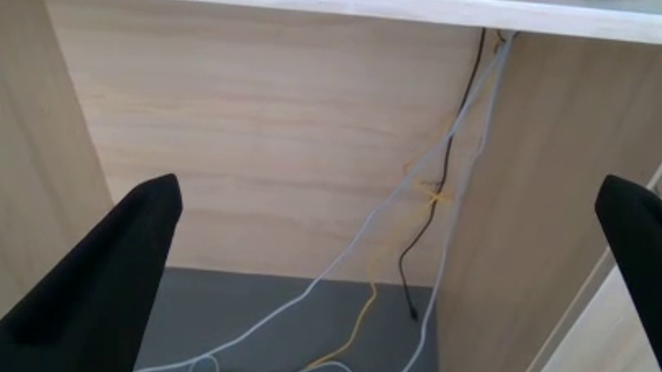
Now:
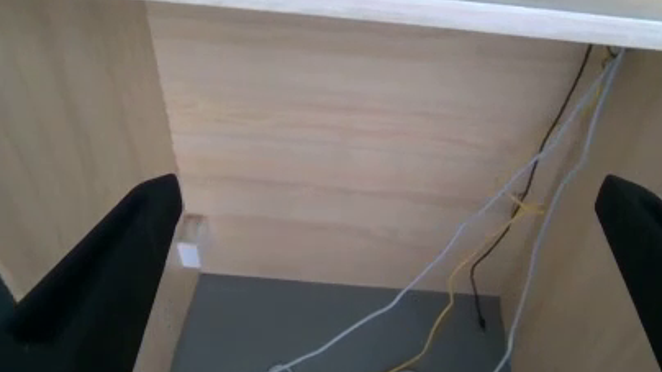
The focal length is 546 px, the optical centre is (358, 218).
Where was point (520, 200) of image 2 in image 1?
[435, 189]
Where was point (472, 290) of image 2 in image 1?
[401, 281]
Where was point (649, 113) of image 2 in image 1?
[528, 97]
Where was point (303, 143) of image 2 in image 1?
[216, 132]
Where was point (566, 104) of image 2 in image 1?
[469, 90]
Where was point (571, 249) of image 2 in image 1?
[476, 237]
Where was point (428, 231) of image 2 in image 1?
[353, 222]
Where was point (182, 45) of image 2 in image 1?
[82, 33]
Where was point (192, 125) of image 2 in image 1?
[104, 114]
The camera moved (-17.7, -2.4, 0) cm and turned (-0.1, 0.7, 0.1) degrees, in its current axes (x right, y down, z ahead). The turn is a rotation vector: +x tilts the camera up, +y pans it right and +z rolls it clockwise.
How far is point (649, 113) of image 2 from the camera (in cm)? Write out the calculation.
Match in image 1: (528, 97)
Lens distortion: small
With the camera's turn undone = (528, 97) rotated by (0.1, -0.7, -0.1) degrees = (521, 96)
Shift in x = 521 − 649 = -128 px
Pixels from centre = 521 − 358 = 163 px
Depth = (focal length × move right − pixels from centre × move ahead) / shift = (546 × (-17.7) − 163 × 0) / (-128) = (-9664.2 − 0) / (-128) = -9664.2 / (-128) = 75.5 cm
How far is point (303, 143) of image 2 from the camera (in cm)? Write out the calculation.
Match in image 1: (216, 132)
Lens distortion: small
With the camera's turn undone = (216, 132) rotated by (0.1, -0.7, -0.1) degrees = (209, 131)
Shift in x = 209 − 303 = -94 px
Pixels from centre = 209 − 358 = -149 px
Depth = (focal length × move right − pixels from centre × move ahead) / shift = (546 × (-17.7) − (-149) × 0) / (-94) = (-9664.2 − 0) / (-94) = -9664.2 / (-94) = 102.8 cm
